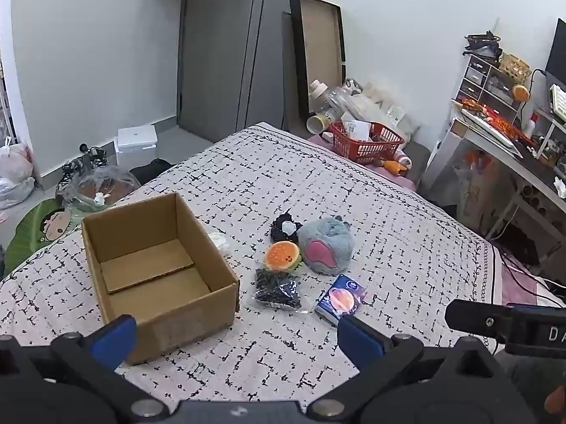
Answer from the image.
The breadth of the fluffy blue plush at (325, 239) is about 8 cm.
Of the red basket at (357, 151) and the fluffy blue plush at (325, 239), the camera is farther from the red basket.
For the patterned bedspread at (415, 259) versus the white box at (133, 143), the deeper object is the white box.
The photo places the cardboard box at (157, 269) at a depth of 46 cm.
